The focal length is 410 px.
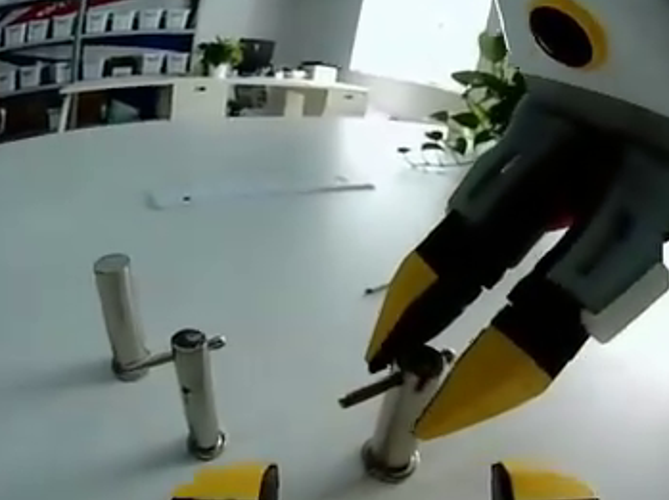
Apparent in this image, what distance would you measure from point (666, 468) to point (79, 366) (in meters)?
0.354

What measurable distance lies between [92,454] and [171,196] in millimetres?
339

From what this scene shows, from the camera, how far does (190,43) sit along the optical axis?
4.331 meters

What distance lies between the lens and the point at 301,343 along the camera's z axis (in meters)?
0.241

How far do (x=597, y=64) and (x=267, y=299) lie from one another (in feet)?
0.793

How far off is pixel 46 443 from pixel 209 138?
0.672 meters

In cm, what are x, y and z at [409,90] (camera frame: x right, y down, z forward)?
(66.2, -149.1, 354.2)

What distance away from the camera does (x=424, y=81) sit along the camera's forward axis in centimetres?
339.7

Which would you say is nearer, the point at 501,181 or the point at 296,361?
the point at 501,181

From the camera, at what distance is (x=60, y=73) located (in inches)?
139.38

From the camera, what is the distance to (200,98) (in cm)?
260.4

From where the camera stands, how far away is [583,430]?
0.190m

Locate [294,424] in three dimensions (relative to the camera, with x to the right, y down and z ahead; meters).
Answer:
(-0.021, 0.084, 0.184)

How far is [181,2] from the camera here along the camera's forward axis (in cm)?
406.2

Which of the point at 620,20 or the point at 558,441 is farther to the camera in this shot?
the point at 558,441

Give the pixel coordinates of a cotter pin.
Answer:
(369, 389)

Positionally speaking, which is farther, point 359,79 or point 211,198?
point 359,79

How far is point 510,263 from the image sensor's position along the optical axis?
0.143m
